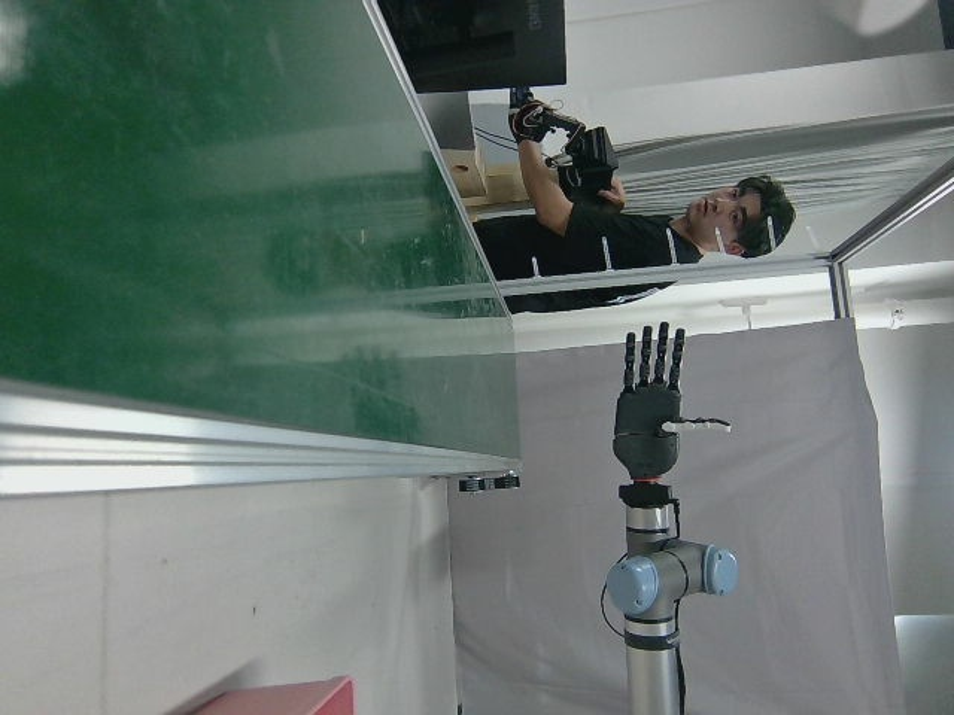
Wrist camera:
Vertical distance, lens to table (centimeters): 10
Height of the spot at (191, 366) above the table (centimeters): 0
